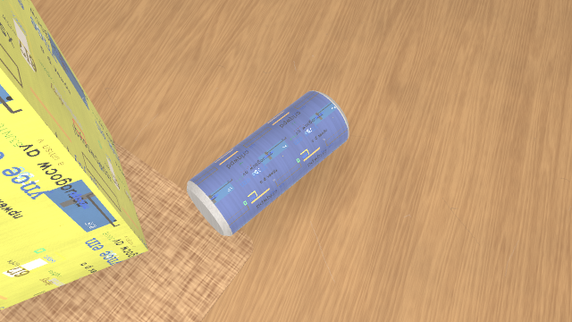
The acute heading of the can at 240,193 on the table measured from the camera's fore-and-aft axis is 44 deg.
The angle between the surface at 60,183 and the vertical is 0 deg.
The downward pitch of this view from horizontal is 63 deg.
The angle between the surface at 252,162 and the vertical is 86 deg.
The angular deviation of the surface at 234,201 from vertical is 53 deg.
